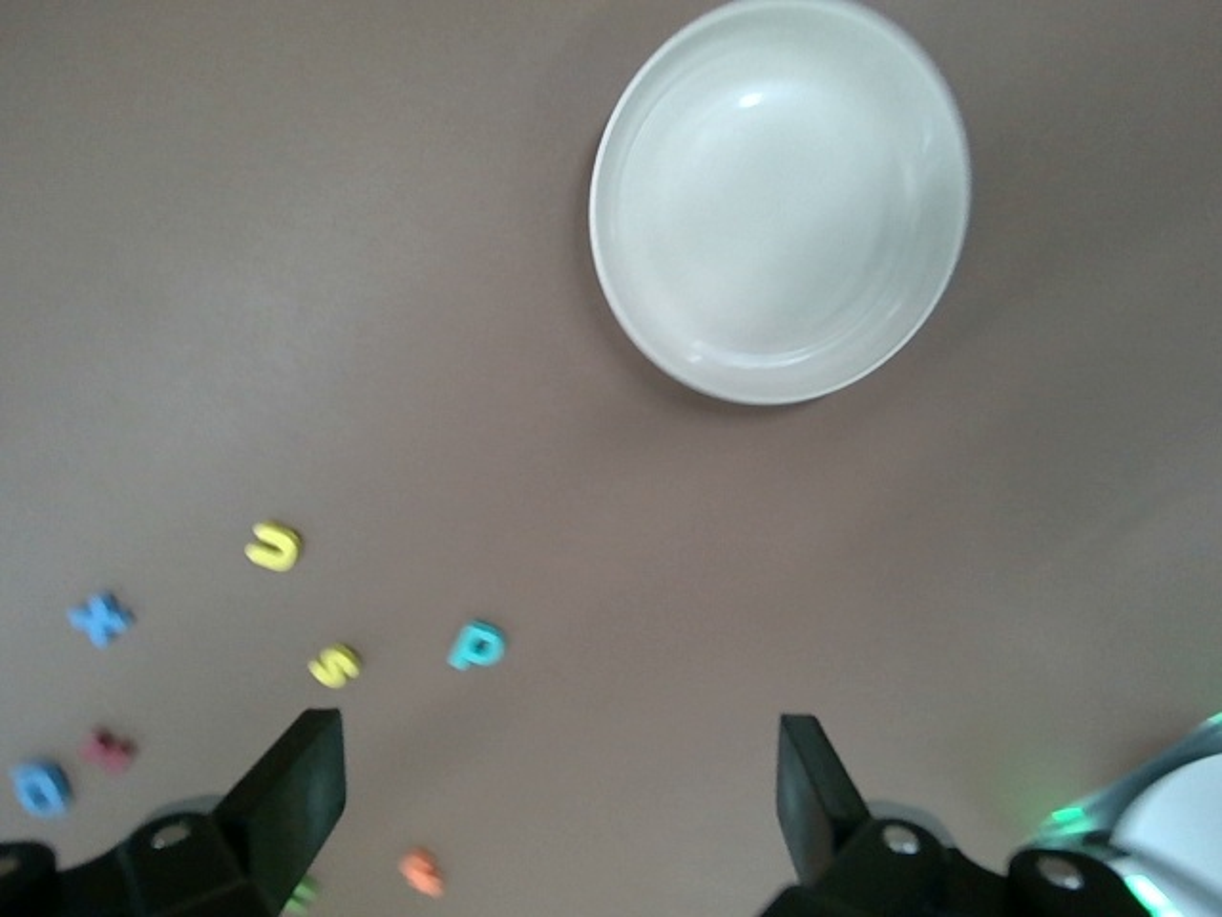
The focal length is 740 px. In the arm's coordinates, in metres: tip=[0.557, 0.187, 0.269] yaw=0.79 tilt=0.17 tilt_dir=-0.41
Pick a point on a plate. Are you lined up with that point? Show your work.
Plate: pixel (783, 182)
Spot straight below the gripper: (562, 438)
Offset right in the image ~ 0.122 m
Offset up in the image ~ 0.139 m
Image right, in the arm's axes = (cos(yaw), sin(yaw)) = (cos(0.79), sin(0.79)) = (0.704, 0.710)
Image up, in the arm's axes = (-sin(yaw), cos(yaw)) = (-0.710, 0.704)
Move = offset right * image right + offset up * image up = 0.122 * (0.704, 0.710) + 0.139 * (-0.710, 0.704) = (-0.013, 0.184) m
Goal = tip + move = (0.557, 0.187) + (-0.013, 0.184) = (0.544, 0.371) m
Distance to move = sqrt((-0.013)**2 + 0.184**2) = 0.184 m
Lined up (within 0.02 m)? 0.184 >= 0.02, so no
